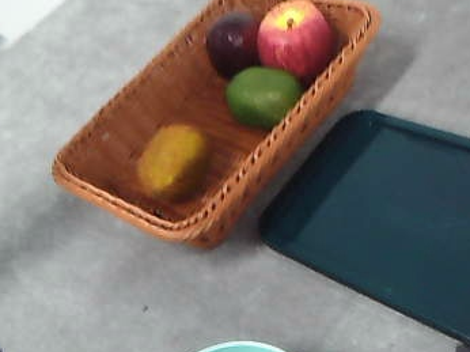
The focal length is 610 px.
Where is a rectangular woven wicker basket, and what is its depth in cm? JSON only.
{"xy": [105, 163], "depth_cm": 58.5}
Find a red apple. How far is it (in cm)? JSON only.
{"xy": [295, 37], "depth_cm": 53.7}
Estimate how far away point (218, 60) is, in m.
0.598
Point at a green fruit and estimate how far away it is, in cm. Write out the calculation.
Position in the image: (261, 94)
Edges: (239, 120), (281, 70)
Apparent size = sqrt((281 - 239)^2 + (120 - 70)^2) = 65 px
Real size ≈ 5.7 cm
Distance from the camera = focal length * real size / apparent size = 610 * 5.7 / 65 = 53.5 cm
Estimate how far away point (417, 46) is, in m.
0.594
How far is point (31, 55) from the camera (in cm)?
81.6
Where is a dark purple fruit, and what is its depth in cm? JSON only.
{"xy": [232, 44], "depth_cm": 58.1}
